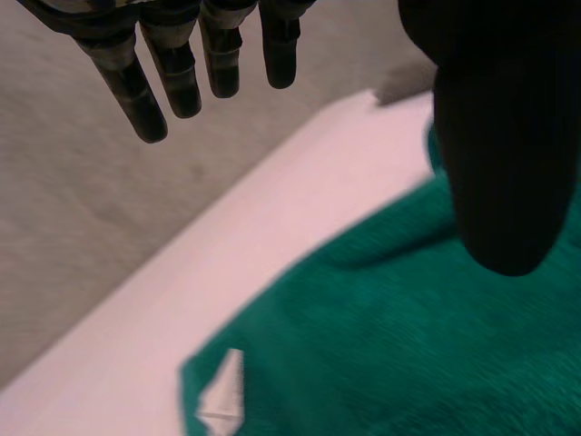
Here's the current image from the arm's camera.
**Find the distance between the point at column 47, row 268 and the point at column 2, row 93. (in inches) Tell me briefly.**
Around 10.3 inches.

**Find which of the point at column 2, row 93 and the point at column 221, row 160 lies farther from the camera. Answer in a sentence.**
The point at column 221, row 160 is farther.

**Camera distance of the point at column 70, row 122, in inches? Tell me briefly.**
Close to 22.3 inches.

